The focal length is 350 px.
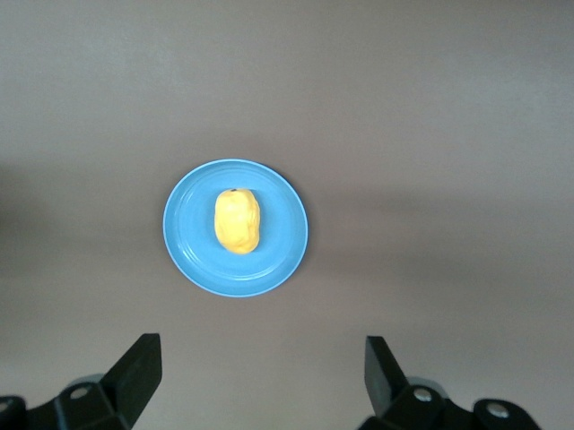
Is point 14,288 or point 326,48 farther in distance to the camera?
point 14,288

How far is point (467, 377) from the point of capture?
553 millimetres

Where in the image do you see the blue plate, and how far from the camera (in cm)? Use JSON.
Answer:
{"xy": [278, 256], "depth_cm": 49.5}

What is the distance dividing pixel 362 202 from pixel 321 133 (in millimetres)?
111

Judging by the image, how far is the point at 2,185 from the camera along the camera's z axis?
19.11 inches

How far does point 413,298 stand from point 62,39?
23.40 inches

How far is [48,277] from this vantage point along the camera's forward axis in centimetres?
52.1

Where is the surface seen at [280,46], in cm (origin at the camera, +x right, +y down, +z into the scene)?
(-1.1, -21.5, 43.5)

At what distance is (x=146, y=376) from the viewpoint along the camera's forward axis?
133 millimetres

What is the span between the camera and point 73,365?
561 millimetres

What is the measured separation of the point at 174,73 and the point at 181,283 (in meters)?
0.30

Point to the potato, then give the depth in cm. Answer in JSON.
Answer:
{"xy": [238, 221], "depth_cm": 43.8}

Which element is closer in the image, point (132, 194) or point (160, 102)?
point (160, 102)

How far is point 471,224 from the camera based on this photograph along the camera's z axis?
1.611 ft

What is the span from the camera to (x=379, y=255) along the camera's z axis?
1.655ft

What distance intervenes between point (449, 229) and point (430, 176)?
0.275 ft

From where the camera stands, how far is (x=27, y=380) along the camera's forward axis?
1.865 feet

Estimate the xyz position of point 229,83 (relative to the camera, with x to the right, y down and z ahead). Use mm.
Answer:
(-78, -172, 447)

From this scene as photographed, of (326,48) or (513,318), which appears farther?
(513,318)
